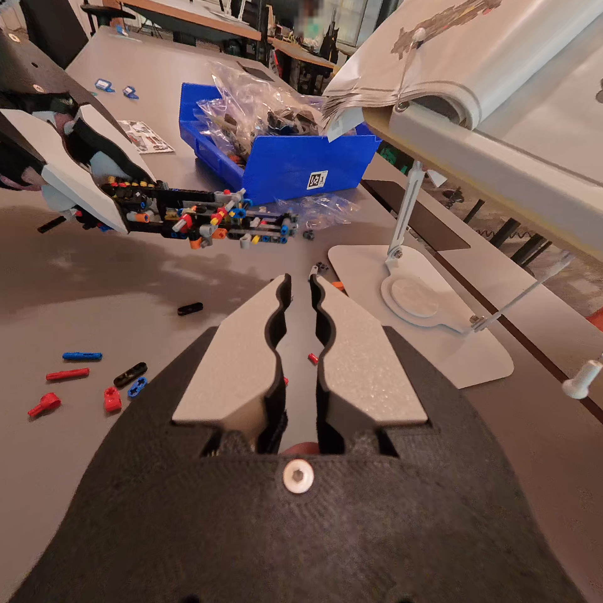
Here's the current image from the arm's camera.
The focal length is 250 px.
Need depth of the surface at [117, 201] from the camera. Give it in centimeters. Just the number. 22
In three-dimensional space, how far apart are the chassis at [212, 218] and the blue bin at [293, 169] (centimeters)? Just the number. 23
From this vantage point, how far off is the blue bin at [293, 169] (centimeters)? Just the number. 39
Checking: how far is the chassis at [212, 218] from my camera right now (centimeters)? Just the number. 21
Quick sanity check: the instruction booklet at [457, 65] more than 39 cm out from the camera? no
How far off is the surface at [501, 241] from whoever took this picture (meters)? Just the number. 1.73
